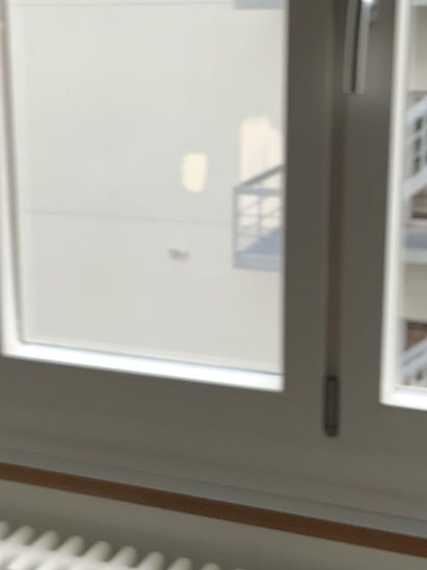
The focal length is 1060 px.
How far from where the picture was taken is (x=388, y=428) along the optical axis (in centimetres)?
151

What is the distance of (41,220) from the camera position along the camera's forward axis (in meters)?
3.65

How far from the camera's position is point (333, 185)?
1451mm

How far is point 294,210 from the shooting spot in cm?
151

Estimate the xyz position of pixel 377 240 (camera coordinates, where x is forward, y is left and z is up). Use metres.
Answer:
(1.44, -0.22, 0.06)

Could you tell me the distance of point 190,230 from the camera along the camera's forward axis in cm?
366

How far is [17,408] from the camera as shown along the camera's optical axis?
1.76m

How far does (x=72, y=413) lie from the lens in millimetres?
1718

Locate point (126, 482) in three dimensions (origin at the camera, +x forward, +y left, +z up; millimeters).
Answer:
(1695, 139, -315)

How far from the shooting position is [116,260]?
145 inches

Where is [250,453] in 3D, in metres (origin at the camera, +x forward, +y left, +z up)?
(1.61, -0.05, -0.25)

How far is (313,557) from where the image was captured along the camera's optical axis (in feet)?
5.17
